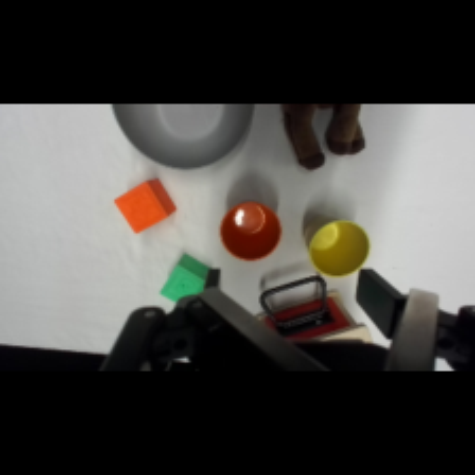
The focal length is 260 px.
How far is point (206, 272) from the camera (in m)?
0.415
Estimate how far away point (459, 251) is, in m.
0.419
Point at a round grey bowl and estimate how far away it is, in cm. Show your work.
Pixel: (177, 136)
Edges: (128, 136), (242, 136)
Apparent size = 242 - 128 = 114 px
Physical size ~ 14.7 cm
Distance = focal length * physical size / apparent size = 260 * 14.7 / 114 = 33.5 cm
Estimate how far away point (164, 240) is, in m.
0.418
